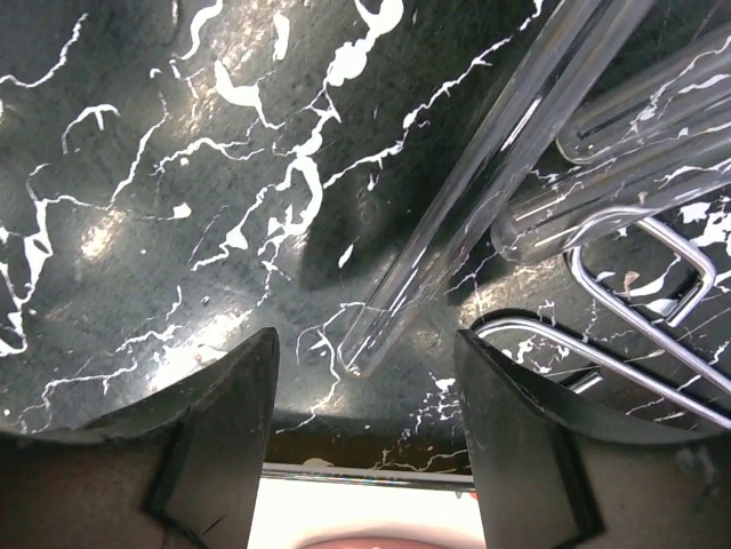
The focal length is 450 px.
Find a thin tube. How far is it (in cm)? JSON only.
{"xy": [579, 39], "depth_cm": 11.3}
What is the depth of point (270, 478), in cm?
20.2
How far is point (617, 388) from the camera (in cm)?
16.8
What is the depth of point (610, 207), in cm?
13.4
